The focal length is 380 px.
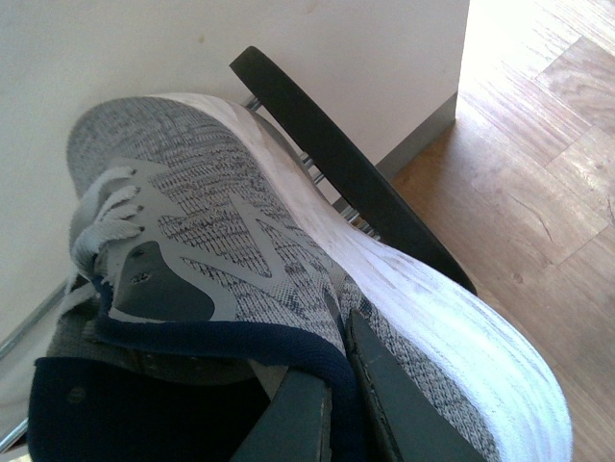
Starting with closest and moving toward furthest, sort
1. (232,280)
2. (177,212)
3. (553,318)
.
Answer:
1. (232,280)
2. (177,212)
3. (553,318)

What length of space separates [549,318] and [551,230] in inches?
5.75

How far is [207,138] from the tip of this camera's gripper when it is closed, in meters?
0.099

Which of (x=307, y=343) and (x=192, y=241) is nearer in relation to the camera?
(x=307, y=343)

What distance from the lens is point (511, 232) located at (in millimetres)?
658

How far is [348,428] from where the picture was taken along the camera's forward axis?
2.83 inches

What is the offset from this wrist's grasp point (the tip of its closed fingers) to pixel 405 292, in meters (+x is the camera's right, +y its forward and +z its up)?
(0.026, 0.033, 0.003)

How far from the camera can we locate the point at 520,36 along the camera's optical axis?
2.396 feet

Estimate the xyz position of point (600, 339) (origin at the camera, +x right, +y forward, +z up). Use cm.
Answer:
(45.5, 59.0, -16.2)

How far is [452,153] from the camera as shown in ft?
2.371

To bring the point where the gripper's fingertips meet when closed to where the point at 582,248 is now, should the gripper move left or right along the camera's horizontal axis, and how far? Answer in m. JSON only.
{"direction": "right", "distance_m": 0.445}

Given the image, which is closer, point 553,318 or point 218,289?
point 218,289

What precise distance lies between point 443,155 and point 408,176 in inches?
2.95

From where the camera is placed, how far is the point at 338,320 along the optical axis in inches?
3.49

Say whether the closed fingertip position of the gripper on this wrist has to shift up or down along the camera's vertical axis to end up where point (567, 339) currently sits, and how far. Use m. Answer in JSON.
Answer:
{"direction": "down", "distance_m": 0.143}

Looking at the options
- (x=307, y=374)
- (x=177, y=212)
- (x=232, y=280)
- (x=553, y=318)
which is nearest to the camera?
(x=307, y=374)

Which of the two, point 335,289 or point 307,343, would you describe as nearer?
point 307,343

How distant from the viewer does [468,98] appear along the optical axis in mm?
736

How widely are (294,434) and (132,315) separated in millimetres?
54

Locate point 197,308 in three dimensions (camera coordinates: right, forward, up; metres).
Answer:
(-0.025, 0.088, -0.017)

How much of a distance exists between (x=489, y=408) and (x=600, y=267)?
660mm

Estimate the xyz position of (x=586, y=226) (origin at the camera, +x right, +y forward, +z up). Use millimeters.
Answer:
(463, 629, 15)

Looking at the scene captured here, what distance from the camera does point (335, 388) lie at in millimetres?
72

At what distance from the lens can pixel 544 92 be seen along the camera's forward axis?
0.696 meters

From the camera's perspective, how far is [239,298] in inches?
3.43

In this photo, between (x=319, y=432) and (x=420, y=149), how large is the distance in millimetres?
703
